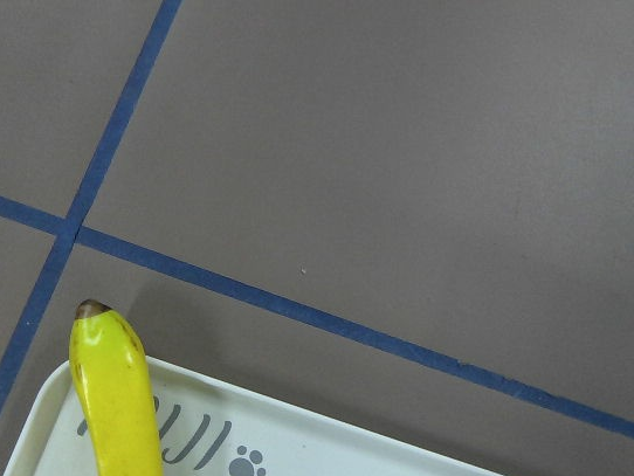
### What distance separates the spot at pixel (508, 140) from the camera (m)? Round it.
0.36 m

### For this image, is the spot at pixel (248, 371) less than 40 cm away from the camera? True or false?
true

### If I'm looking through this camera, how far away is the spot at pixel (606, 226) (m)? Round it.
0.36 m

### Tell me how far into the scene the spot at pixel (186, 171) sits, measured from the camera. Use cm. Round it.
31 cm

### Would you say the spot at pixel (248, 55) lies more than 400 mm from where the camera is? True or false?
false

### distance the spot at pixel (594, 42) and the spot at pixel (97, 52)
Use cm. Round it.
33 cm

